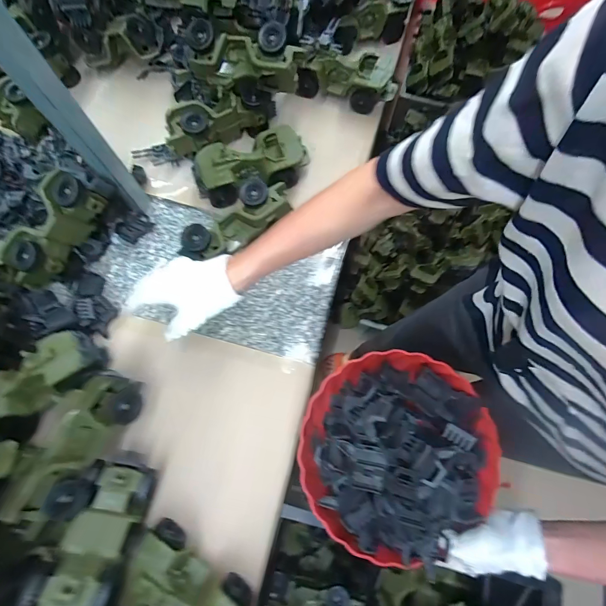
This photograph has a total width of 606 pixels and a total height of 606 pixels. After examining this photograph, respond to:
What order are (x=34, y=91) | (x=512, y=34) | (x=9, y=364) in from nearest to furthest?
(x=34, y=91)
(x=9, y=364)
(x=512, y=34)

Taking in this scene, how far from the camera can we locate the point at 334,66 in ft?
2.011

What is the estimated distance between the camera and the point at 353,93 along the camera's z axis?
0.621 meters

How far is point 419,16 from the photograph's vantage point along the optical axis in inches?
44.75

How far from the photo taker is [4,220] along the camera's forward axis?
22.20 inches

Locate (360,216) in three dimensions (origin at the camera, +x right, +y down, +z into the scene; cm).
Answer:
(6.5, -9.8, 38.3)

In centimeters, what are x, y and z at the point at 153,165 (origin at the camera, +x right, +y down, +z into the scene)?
(-27.0, -24.8, 61.3)

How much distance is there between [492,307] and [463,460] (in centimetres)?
21.8

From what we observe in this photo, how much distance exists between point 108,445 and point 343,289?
0.732 meters

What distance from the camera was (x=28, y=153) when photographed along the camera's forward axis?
0.606 m

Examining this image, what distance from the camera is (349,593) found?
24.22 inches

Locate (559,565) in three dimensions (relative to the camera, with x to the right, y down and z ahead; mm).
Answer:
(266, 271, 351)

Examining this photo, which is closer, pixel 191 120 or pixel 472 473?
pixel 472 473

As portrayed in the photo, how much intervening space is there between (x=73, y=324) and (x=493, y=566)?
63.8cm

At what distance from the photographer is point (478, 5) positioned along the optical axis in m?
0.969

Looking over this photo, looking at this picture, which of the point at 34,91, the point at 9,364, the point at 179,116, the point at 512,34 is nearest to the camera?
the point at 34,91

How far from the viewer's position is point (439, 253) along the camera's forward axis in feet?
3.285

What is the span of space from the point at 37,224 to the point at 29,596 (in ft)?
1.627

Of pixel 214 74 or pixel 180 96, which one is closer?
pixel 214 74

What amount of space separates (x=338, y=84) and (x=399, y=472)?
65.0cm

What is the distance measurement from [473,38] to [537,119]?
1.105m

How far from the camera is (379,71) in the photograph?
59.8 cm

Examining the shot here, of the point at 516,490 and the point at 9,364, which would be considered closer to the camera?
the point at 9,364
